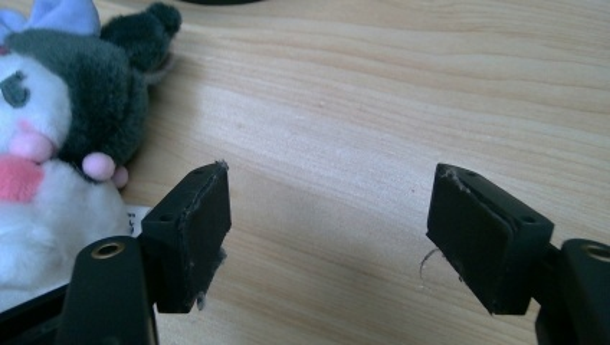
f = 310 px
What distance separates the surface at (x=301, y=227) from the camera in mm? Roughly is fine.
133 mm.
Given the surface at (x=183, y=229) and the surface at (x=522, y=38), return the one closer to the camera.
The closer one is the surface at (x=183, y=229).
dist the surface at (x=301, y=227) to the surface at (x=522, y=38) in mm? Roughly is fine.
Roughly 164 mm in a straight line.
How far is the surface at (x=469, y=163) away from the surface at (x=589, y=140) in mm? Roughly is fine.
Looks like 64 mm.
